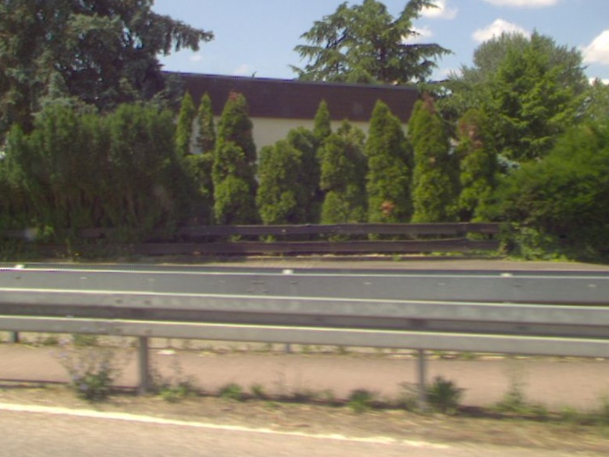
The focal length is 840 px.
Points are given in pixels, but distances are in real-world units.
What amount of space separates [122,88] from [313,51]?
22511 millimetres

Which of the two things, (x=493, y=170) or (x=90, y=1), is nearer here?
(x=493, y=170)

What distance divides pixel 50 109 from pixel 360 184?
6.15 m

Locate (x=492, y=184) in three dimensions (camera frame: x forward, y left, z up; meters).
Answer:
(16.48, -3.69, 0.83)

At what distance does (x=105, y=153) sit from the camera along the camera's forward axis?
15704mm

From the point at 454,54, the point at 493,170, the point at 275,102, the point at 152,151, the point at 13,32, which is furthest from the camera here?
the point at 454,54

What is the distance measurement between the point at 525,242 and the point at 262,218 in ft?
16.5

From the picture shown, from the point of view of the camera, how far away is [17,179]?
16.3 meters

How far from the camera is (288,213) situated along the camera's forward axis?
16.3 m

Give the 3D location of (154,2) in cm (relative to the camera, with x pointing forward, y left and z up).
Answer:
(1934, 353, 508)

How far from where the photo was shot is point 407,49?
40.3 metres

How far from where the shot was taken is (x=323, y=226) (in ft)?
51.6

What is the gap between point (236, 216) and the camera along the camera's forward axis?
16.5 metres

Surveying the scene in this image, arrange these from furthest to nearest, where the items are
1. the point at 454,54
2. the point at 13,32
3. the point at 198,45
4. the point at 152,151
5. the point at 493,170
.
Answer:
the point at 454,54
the point at 198,45
the point at 13,32
the point at 493,170
the point at 152,151

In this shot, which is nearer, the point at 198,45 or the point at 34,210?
the point at 34,210

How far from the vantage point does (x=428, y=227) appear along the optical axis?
15.7 metres

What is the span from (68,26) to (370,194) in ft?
24.2

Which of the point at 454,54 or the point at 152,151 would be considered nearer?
the point at 152,151

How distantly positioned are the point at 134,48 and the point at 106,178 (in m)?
5.02

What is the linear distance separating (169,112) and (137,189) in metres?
2.83

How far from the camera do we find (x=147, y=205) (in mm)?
16053

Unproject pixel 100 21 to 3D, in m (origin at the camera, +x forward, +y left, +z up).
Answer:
(17.18, 4.28, 4.15)

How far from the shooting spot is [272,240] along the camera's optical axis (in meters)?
16.4
